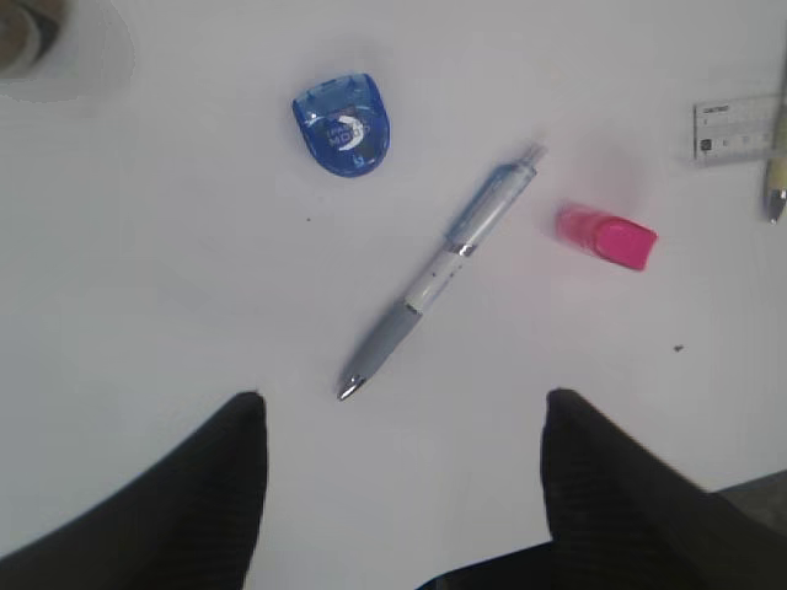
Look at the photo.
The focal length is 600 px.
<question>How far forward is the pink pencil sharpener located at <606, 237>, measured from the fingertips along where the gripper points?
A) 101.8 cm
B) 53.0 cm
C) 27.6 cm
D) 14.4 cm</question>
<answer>D) 14.4 cm</answer>
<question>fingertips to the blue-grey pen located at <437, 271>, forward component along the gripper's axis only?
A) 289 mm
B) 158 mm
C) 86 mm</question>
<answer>B) 158 mm</answer>
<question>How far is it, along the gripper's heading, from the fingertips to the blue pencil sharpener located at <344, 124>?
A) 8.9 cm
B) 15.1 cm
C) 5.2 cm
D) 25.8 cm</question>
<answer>B) 15.1 cm</answer>
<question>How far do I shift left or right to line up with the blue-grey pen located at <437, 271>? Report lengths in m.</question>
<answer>right by 0.016 m</answer>
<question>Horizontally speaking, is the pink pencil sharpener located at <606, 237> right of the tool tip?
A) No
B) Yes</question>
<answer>B) Yes</answer>
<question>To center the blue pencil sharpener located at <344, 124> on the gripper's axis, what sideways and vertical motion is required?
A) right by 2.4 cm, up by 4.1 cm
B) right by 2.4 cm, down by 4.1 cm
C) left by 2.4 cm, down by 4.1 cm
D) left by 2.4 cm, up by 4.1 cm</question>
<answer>D) left by 2.4 cm, up by 4.1 cm</answer>
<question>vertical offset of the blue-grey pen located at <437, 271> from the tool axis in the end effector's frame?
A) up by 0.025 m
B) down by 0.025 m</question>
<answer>B) down by 0.025 m</answer>
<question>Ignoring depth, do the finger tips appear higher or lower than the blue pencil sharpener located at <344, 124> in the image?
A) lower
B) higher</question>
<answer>A) lower</answer>
